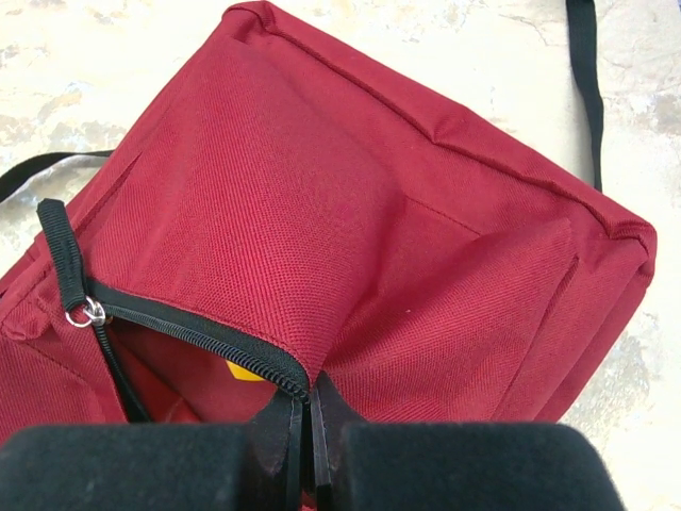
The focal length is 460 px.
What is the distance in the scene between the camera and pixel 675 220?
1.277ft

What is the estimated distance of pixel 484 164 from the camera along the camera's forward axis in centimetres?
29.0

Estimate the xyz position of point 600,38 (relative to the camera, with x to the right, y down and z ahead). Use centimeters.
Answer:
(24.0, -20.0, 43.9)

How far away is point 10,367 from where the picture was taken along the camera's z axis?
0.192 meters

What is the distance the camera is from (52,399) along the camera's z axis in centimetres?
19.9

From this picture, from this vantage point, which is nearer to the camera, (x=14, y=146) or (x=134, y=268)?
(x=134, y=268)

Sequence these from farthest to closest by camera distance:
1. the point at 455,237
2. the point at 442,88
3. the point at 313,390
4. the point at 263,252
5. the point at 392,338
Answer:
1. the point at 442,88
2. the point at 455,237
3. the point at 392,338
4. the point at 263,252
5. the point at 313,390

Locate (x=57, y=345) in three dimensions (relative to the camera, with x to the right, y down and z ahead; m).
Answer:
(-0.120, 0.038, 0.189)

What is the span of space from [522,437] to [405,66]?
0.415 metres

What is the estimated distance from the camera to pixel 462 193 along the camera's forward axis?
0.927 feet

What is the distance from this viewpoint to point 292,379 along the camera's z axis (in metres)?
0.121

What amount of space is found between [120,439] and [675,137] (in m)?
0.503

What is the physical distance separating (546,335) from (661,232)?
23.5 cm

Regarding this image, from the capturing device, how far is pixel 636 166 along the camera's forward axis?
1.316 ft

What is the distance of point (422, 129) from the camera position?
291 millimetres

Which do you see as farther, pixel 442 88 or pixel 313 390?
pixel 442 88

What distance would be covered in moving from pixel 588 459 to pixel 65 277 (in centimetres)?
17.9

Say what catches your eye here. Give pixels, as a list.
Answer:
- pull ring (85, 312)
